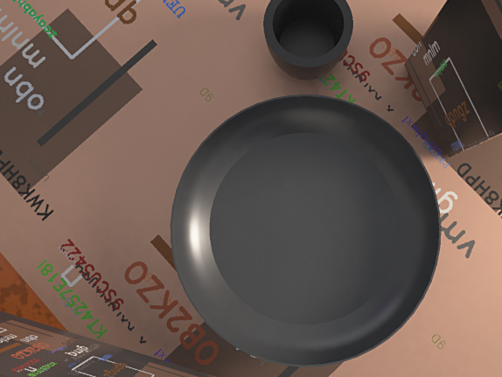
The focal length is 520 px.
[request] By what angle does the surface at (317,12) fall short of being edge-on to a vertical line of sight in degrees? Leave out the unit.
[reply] 8
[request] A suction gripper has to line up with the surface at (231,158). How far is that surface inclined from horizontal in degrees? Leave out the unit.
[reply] 31
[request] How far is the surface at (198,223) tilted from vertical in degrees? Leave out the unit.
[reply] 54
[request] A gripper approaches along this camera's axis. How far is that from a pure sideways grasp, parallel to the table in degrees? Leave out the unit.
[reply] 83
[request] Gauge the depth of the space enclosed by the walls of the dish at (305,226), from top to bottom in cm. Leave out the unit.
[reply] 2.1
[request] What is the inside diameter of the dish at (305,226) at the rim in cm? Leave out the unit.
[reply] 14.1
